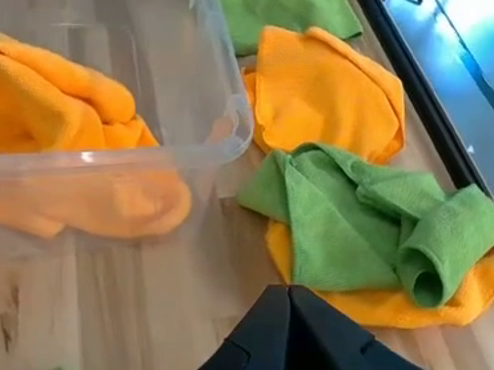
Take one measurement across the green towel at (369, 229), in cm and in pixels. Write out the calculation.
True size ≈ 21.3 cm
Edges: (239, 194), (478, 260)
Size in pixels = √((478 - 239)² + (260 - 194)²) = 248 px
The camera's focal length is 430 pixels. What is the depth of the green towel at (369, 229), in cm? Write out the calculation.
Depth = focal length × true size / size in pixels = 430 × 21.3 / 248 = 36.9 cm
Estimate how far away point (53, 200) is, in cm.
29.7
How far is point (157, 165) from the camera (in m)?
0.25
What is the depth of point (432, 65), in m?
2.10
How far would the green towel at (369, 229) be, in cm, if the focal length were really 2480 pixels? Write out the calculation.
Depth = focal length × true size / size in pixels = 2480 × 21.3 / 248 = 213.0 cm
